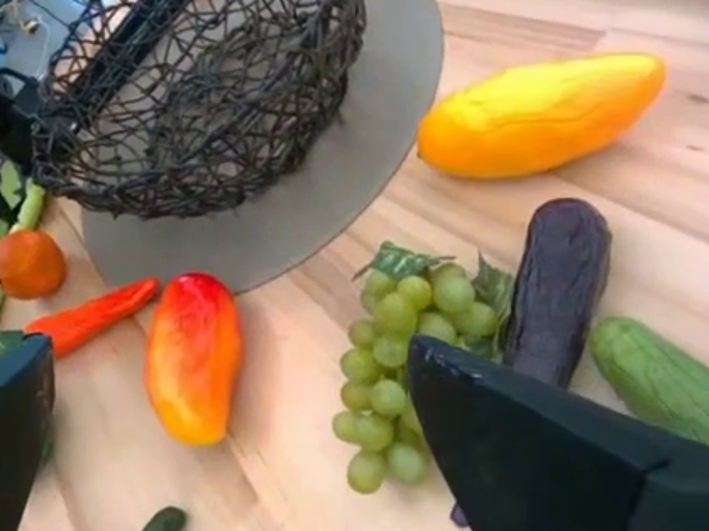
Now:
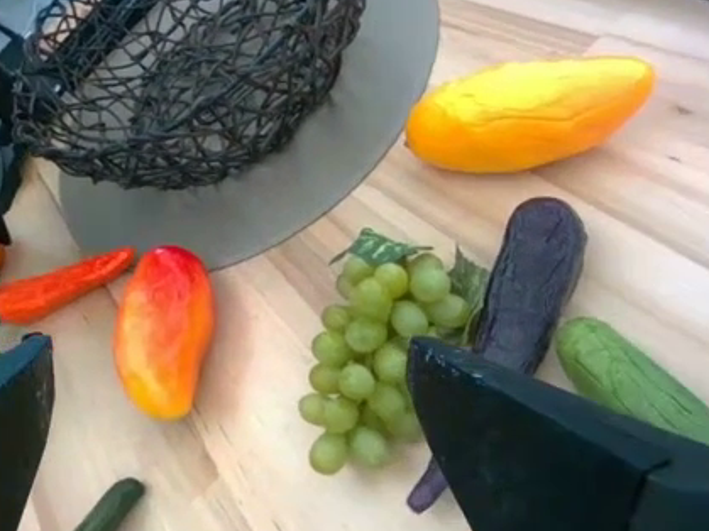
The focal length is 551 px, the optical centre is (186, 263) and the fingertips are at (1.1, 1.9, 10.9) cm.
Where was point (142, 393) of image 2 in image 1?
[176, 420]
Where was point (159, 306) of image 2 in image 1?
[187, 333]
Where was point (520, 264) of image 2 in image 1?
[544, 267]
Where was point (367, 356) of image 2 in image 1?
[397, 371]
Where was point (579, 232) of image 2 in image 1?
[603, 231]
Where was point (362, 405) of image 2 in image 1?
[396, 420]
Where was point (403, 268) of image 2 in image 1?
[426, 279]
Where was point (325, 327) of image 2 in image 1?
[353, 344]
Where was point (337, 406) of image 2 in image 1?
[370, 423]
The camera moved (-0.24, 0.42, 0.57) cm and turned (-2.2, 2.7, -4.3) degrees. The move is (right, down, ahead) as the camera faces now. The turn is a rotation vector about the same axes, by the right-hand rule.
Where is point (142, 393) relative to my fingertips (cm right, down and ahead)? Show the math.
Match in image 1: (176, 420)
Lens distortion: small
With the camera's turn undone = (176, 420) rotated by (2.2, -2.7, 4.3) degrees = (139, 396)
Shift in x = 139 - 142 = -3 px, too small to triangulate
Depth by eye: about 34.1 cm
Right of the camera = (x - centre x) * depth / focal length = (142 - 186) * 34.1 / 551 = -2.7 cm
Down from the camera = (y - centre y) * depth / focal length = (393 - 263) * 34.1 / 551 = 8.0 cm
From the fingertips = (right, down, depth) - fingertips = (-2.7, 8.0, 34.1) - (1.1, 1.9, 10.9) = (-3.8, 6.1, 23.2) cm
Between the fingers? no
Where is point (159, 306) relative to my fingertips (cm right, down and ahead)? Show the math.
Match in image 1: (187, 333)
Lens distortion: small
With the camera's turn undone = (187, 333) rotated by (2.2, -2.7, 4.3) degrees = (157, 311)
Shift in y = 311 - 306 = 5 px, too small to triangulate
Depth by eye: about 35.4 cm
Right of the camera = (x - centre x) * depth / focal length = (159 - 186) * 35.4 / 551 = -1.7 cm
Down from the camera = (y - centre y) * depth / focal length = (306 - 263) * 35.4 / 551 = 2.8 cm
From the fingertips = (right, down, depth) - fingertips = (-1.7, 2.8, 35.4) - (1.1, 1.9, 10.9) = (-2.8, 0.9, 24.5) cm
Between the fingers? no
